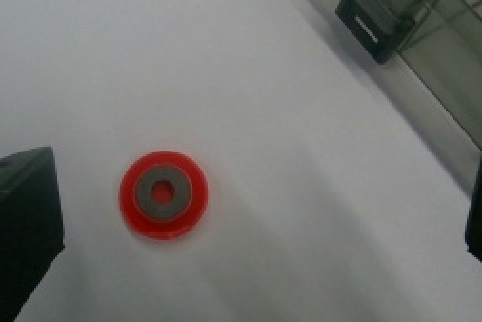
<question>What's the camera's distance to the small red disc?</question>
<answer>13.7 centimeters</answer>
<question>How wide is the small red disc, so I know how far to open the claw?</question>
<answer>2.9 centimeters</answer>
